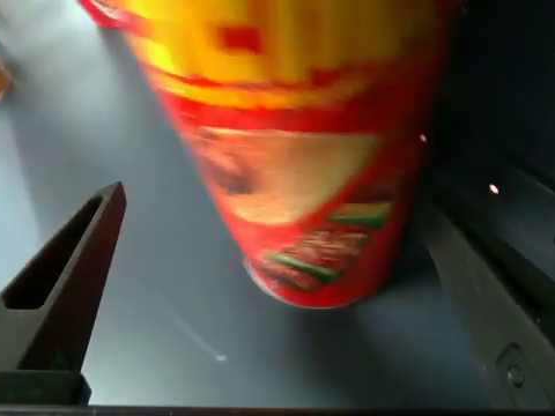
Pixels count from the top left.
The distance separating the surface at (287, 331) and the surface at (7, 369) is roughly 0.12 m.
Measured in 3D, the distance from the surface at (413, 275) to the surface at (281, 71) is 0.12 m.
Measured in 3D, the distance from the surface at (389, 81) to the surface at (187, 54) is 0.04 m.
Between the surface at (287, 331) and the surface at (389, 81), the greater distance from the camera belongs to the surface at (287, 331).
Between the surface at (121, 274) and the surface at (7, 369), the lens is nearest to the surface at (7, 369).
